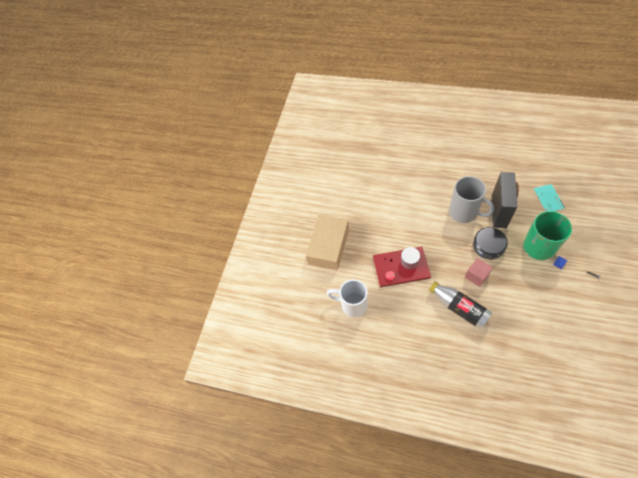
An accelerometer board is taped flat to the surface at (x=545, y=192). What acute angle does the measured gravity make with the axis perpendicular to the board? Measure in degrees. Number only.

0

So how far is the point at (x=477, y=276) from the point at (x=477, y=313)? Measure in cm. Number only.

10.1

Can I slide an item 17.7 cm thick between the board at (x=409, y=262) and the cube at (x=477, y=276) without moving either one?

no

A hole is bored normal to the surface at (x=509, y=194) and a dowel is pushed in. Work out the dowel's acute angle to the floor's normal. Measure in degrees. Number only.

0

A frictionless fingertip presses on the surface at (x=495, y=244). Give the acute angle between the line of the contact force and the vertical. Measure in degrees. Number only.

0

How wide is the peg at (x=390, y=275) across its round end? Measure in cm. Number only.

2.4

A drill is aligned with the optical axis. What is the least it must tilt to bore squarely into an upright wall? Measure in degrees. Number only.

61

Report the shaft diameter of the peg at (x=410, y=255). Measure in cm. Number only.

4.7

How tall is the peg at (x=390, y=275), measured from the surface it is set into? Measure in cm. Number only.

0.9

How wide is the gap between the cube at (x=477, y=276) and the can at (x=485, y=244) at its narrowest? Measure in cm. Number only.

2.9

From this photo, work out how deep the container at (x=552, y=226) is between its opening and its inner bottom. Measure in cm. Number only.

10.6

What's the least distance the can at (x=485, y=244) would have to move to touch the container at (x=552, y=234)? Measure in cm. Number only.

4.5

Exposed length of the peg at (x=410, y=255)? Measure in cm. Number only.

3.6

